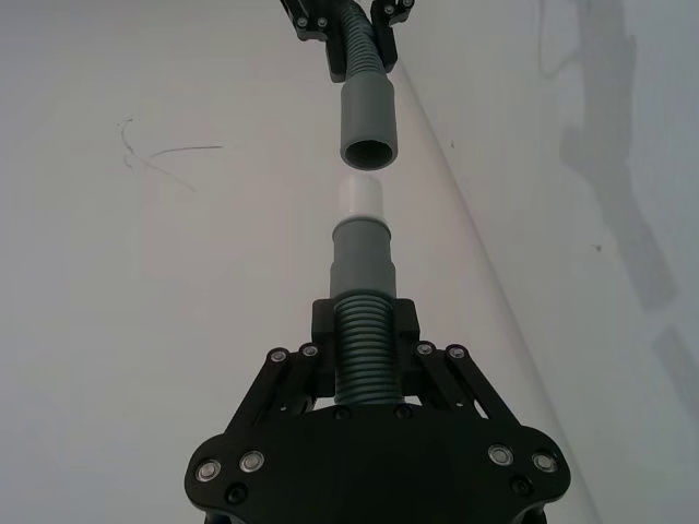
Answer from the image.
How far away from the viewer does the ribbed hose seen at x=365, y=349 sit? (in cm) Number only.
15.1
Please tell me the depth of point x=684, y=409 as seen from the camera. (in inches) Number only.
9.2
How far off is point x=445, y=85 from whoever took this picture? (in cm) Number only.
49.9
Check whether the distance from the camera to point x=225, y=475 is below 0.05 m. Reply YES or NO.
NO
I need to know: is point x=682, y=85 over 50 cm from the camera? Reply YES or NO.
NO
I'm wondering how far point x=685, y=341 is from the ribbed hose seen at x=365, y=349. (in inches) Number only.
7.6
